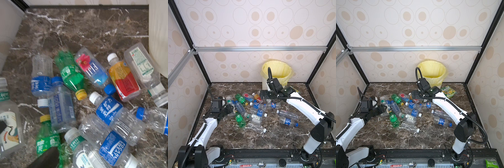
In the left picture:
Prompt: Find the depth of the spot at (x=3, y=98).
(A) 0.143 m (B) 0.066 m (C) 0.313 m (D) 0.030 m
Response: C

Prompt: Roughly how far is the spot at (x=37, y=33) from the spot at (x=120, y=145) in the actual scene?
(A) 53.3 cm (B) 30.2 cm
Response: A

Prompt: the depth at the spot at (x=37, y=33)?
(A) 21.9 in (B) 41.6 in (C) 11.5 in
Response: A

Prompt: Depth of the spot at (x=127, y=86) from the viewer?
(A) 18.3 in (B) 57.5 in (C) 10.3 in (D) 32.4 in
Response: C

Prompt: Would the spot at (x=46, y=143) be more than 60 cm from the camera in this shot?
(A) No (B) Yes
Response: A

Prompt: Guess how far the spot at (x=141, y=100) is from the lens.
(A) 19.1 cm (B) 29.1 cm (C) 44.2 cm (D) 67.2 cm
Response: B

